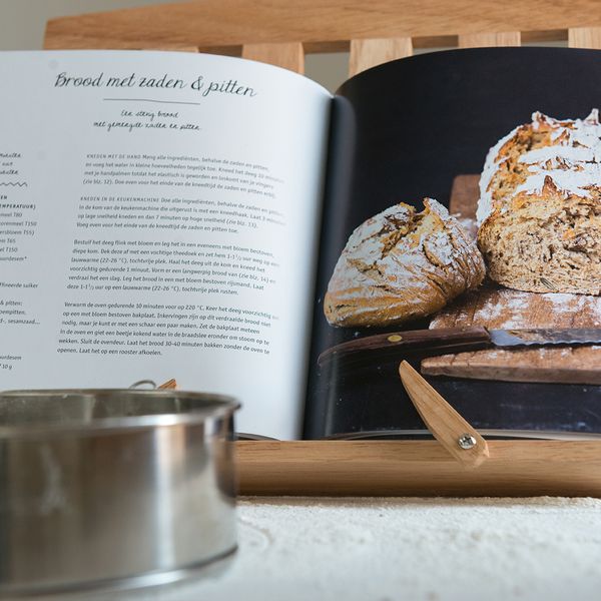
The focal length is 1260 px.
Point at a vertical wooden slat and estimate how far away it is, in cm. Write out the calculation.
Pixel: (377, 52)
Endpoints: (349, 60), (411, 43)
Size in the image = √((411 - 349)² + (60 - 43)²) = 64 px
True size ≈ 4.1 cm
Distance = focal length × true size / size in the image = 1260 × 4.1 / 64 = 80.7 cm
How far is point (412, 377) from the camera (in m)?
0.626
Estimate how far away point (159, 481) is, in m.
0.478
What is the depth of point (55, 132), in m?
0.723
